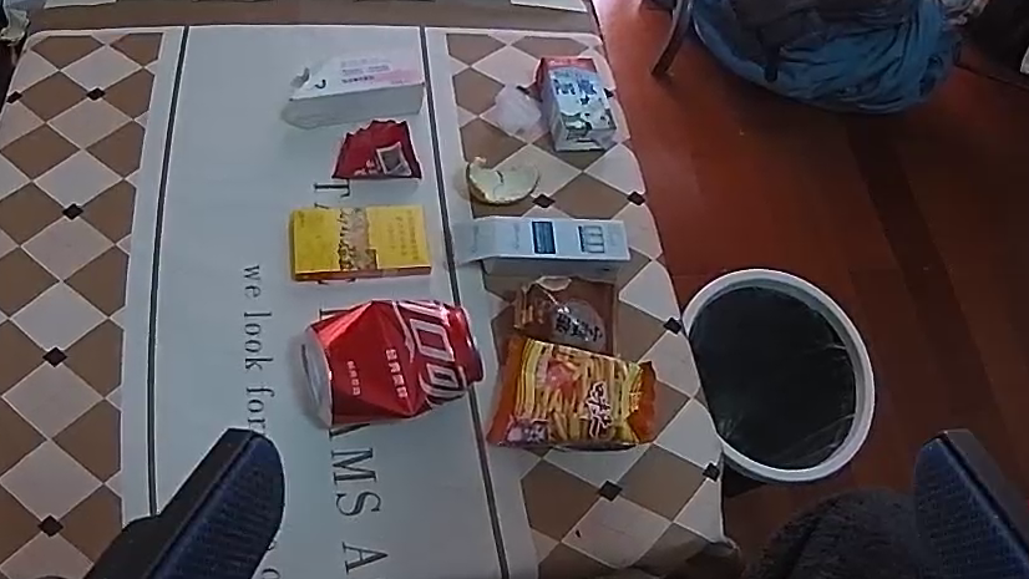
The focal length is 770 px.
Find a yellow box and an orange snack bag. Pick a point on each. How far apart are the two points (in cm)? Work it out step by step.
Yellow box: pixel (360, 243), depth ~ 54.6 cm
Orange snack bag: pixel (574, 396), depth ~ 52.3 cm
Gap across the image ~ 19.0 cm
Depth gap = 54.6 - 52.3 = 2.3 cm
Total distance = sqrt(gap across the image**2 + depth gap**2) = sqrt(19.0**2 + 2.3**2) = 19.1 cm
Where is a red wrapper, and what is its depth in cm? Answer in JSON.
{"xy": [379, 156], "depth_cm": 57.0}
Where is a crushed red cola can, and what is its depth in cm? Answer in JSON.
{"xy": [391, 361], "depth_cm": 47.0}
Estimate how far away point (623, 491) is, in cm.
51.1
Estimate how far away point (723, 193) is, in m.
1.306
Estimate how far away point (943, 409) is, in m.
1.186
